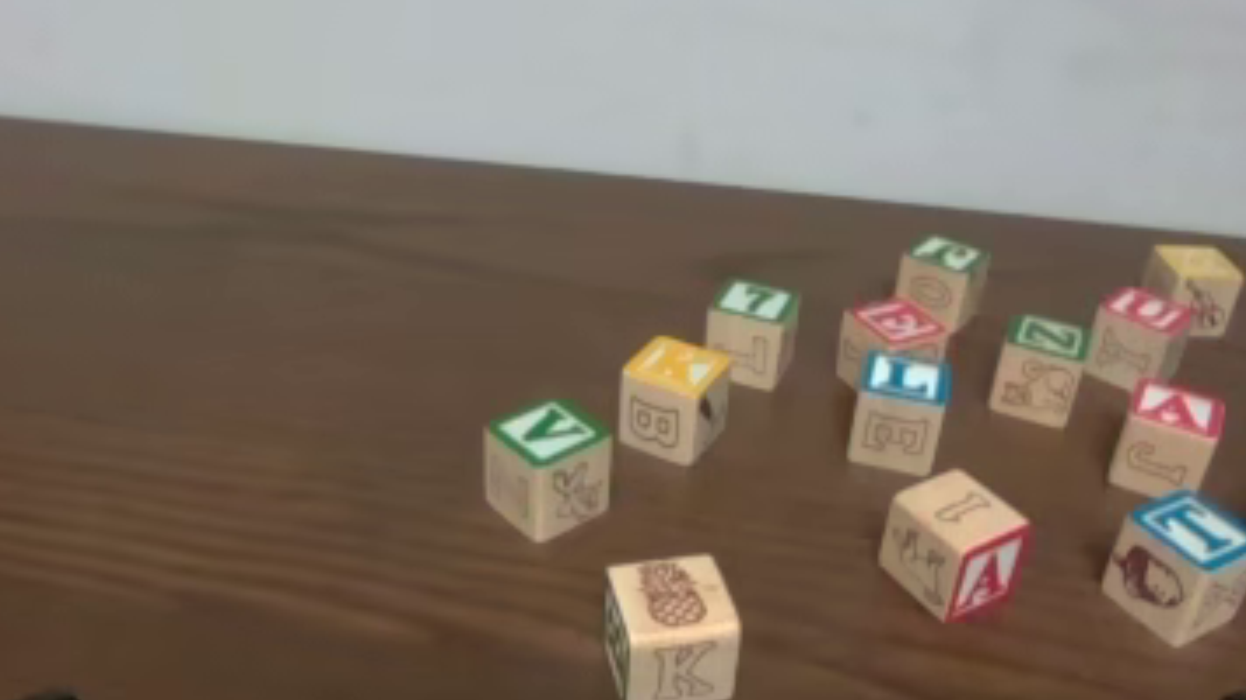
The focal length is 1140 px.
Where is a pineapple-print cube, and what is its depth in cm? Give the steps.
Pixel: (673, 617)
Edges: (608, 643), (740, 625)
Size in the image = sqrt((740 - 608)**2 + (643 - 625)**2) = 133 px
Physical size ~ 3.4 cm
Depth = focal length * physical size / size in the image = 1140 * 3.4 / 133 = 29.1 cm
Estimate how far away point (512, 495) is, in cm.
36.3
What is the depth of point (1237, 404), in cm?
45.5
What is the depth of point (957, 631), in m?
0.338
